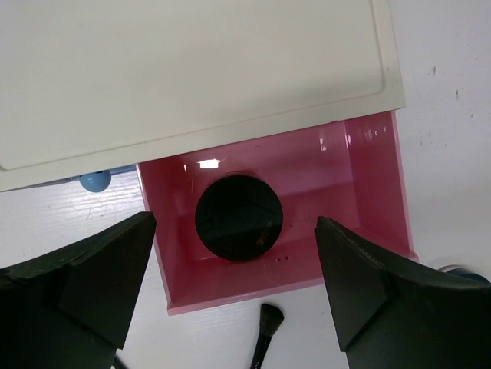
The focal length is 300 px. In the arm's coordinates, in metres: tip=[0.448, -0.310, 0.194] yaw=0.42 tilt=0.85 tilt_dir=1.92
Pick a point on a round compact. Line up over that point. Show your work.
Round compact: at (239, 211)
Spot straight below the gripper: (230, 208)
Error right in the image ≈ 0.007 m
Error up in the image ≈ -0.002 m
Image right, in the arm's axes = (cos(yaw), sin(yaw)) = (cos(0.42), sin(0.42)) = (0.913, 0.408)
Image up, in the arm's axes = (-sin(yaw), cos(yaw)) = (-0.408, 0.913)
Move = error right · image right + error up · image up = 0.007 · (0.913, 0.408) + (-0.002) · (-0.408, 0.913) = (0.007, 0.001) m
Goal = tip + move = (0.448, -0.310) + (0.007, 0.001) = (0.455, -0.309) m
Length of the move = √(0.007² + 0.001²) = 0.007 m
Lined up before the move (within 0.02 m)? 0.007 < 0.02, so yes
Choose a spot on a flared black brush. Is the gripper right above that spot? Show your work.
Flared black brush: at (271, 318)
Spot straight below the gripper: (230, 208)
Error right in the image ≈ 0.049 m
Error up in the image ≈ -0.134 m
Image right, in the arm's axes = (cos(yaw), sin(yaw)) = (cos(0.42), sin(0.42)) = (0.913, 0.408)
Image up, in the arm's axes = (-sin(yaw), cos(yaw)) = (-0.408, 0.913)
Move = error right · image right + error up · image up = 0.049 · (0.913, 0.408) + (-0.134) · (-0.408, 0.913) = (0.099, -0.102) m
Goal = tip + move = (0.448, -0.310) + (0.099, -0.102) = (0.547, -0.412) m
Length of the move = √(0.099² + (-0.102)²) = 0.142 m
Lined up (within 0.02 m)? 0.142 ≥ 0.02, so no
